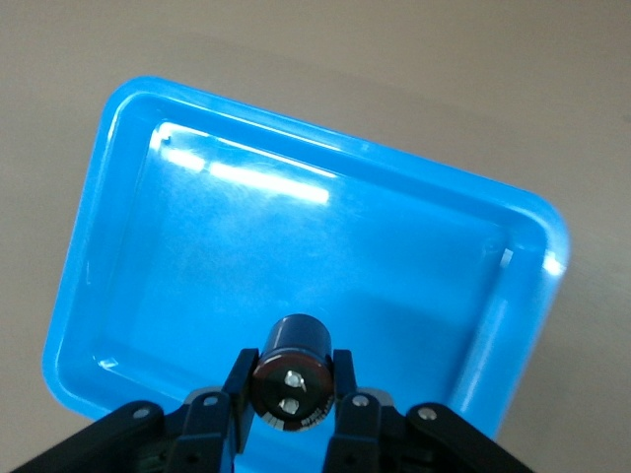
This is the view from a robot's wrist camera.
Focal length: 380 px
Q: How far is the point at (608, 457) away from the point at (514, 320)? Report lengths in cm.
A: Approx. 13.0 cm
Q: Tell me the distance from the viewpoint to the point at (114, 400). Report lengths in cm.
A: Approx. 30.3 cm
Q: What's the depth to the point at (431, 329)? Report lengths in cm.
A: Approx. 28.2 cm
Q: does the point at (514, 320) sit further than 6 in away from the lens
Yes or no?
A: Yes
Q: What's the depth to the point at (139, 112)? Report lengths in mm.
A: Approx. 277 mm
